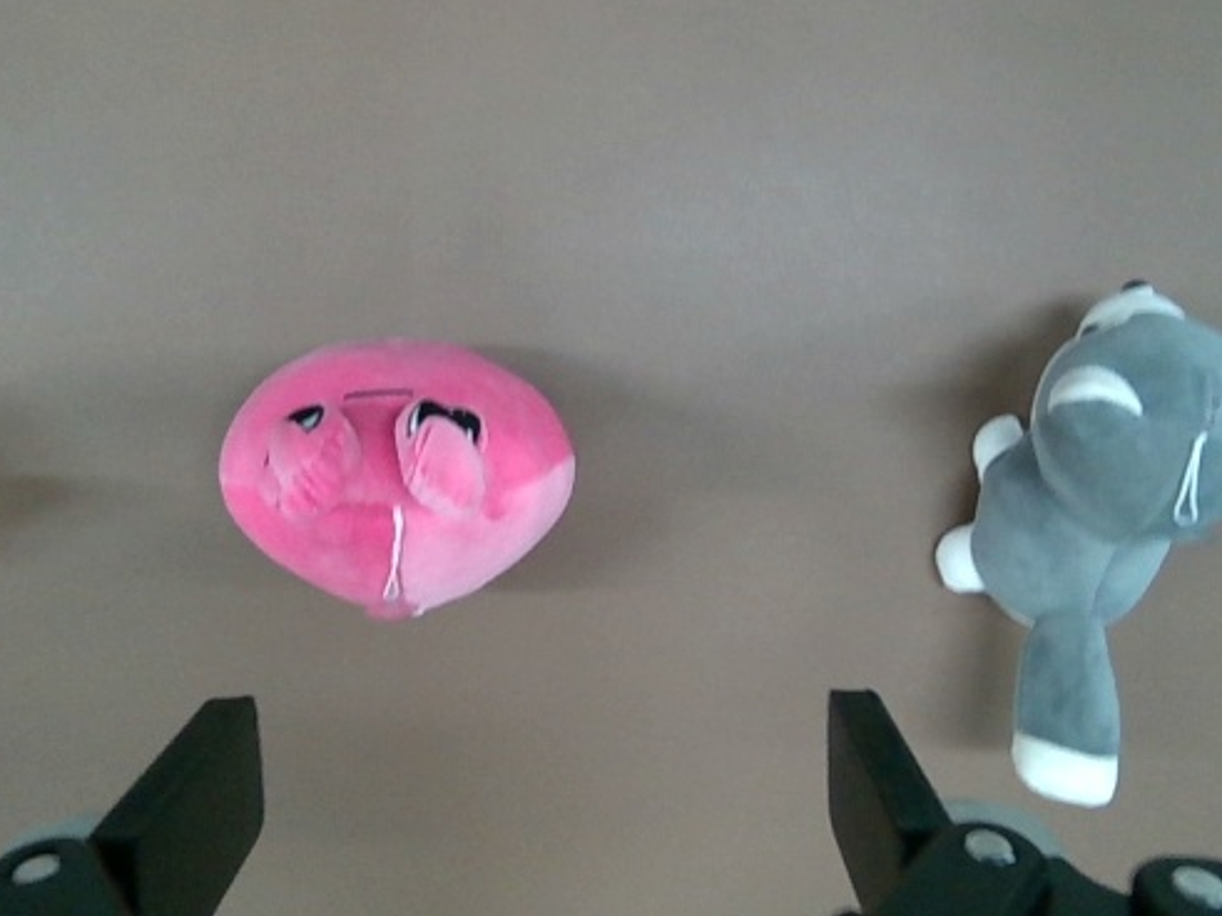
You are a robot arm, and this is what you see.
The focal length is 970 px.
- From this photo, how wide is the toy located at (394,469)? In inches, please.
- Approx. 6.0 in.
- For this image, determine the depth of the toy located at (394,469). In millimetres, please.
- Approx. 455 mm.
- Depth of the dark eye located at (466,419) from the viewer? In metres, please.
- Approx. 0.447 m.
